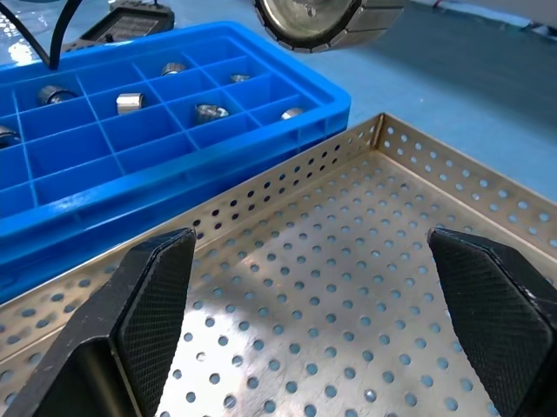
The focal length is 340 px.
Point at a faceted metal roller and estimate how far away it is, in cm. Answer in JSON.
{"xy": [128, 102], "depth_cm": 29.8}
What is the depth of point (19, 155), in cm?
25.5
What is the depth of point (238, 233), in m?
0.249
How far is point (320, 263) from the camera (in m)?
0.234
